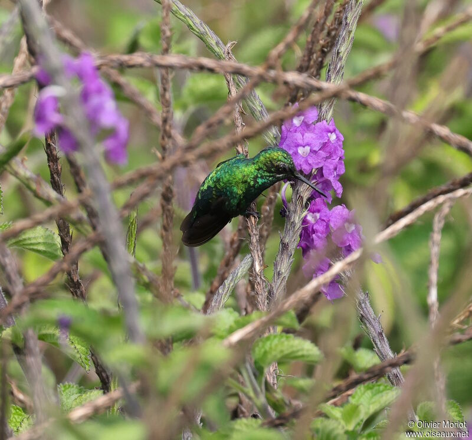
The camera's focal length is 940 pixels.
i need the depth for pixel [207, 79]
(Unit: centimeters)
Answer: 60.0 cm
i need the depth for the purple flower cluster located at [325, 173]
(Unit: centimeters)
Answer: 42.8 cm
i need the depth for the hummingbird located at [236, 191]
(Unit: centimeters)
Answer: 48.6 cm
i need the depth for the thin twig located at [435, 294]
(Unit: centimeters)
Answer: 41.8 cm
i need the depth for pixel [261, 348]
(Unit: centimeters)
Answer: 34.7 cm
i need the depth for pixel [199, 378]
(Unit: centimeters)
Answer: 31.5 cm
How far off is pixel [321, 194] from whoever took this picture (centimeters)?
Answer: 43.0 cm
